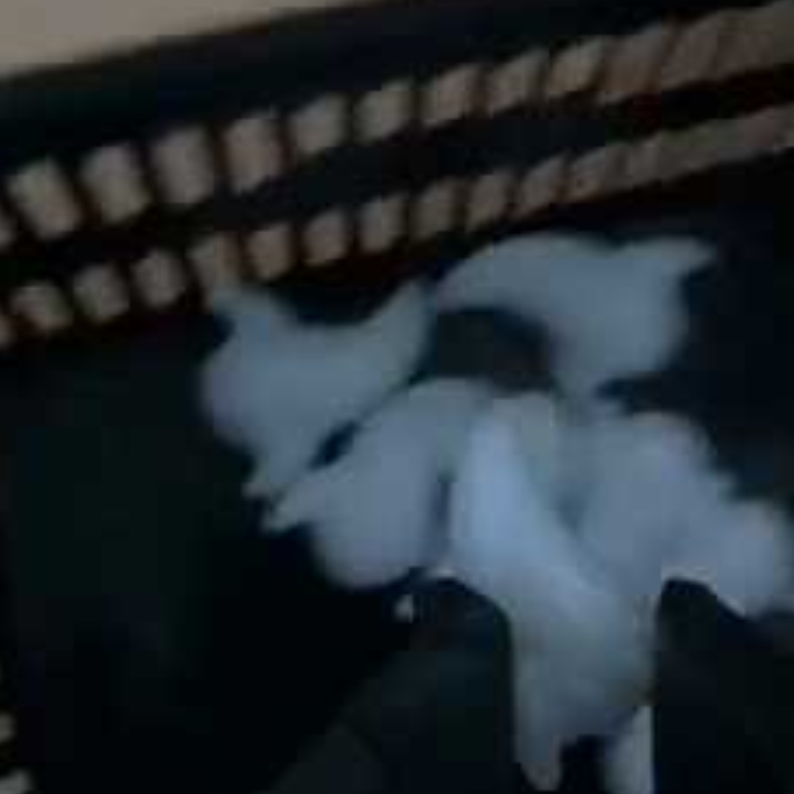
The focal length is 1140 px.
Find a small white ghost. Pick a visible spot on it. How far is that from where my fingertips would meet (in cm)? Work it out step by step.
Where the fingertips would meet: pixel (607, 647), depth ≈ 11.0 cm
Small white ghost: pixel (295, 383), depth ≈ 13.8 cm
Ahead = object depth - fingertip depth = 13.8 - 11.0 = 2.8 cm
Right of the fingertips ≈ -3.5 cm
Down from the fingertips ≈ -2.7 cm
Straight-line distance = sqrt(ahead^2 + right^2 + down^2) = sqrt(2.8^2 + (-3.5)^2 + (-2.7)^2) = 5.2 cm
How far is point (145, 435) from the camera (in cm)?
14.4
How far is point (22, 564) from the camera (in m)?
0.140
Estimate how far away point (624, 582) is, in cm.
14.3
